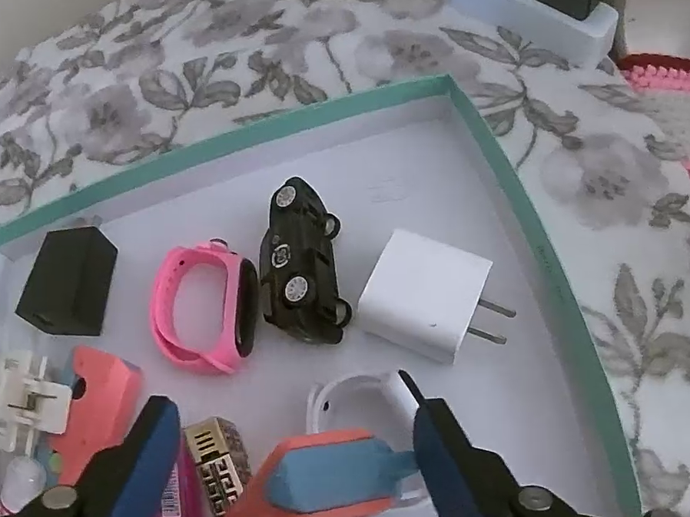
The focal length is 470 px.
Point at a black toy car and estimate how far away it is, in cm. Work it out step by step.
Pixel: (303, 270)
Opposite edges: (299, 177), (308, 342)
Size in the image = sqrt((308 - 299)^2 + (342 - 177)^2) = 165 px
Physical size ≈ 7.0 cm
Distance from the camera = focal length * physical size / size in the image = 470 * 7.0 / 165 = 19.9 cm
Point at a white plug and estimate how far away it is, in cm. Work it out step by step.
Pixel: (426, 296)
Opposite edges: (418, 352), (460, 250)
Size in the image = sqrt((460 - 418)^2 + (352 - 250)^2) = 110 px
Physical size ≈ 4.2 cm
Distance from the camera = focal length * physical size / size in the image = 470 * 4.2 / 110 = 17.9 cm
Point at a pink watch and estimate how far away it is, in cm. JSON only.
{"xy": [207, 308], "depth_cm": 22.0}
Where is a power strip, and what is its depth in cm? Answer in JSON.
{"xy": [521, 14], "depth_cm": 24.2}
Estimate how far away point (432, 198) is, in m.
0.216
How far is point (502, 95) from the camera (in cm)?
23.6
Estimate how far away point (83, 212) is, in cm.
25.1
